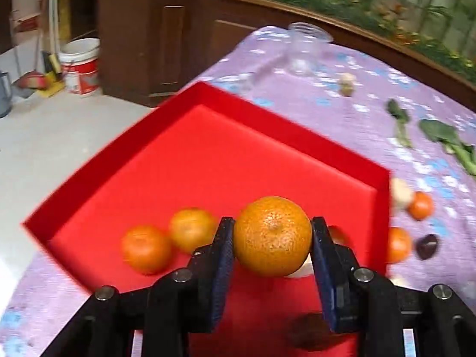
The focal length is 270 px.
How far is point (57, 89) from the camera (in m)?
1.399
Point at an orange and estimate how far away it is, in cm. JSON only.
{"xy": [272, 231], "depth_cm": 10.3}
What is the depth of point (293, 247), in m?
0.103
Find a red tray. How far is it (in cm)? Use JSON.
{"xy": [210, 149], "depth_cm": 25.5}
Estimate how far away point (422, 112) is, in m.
0.517
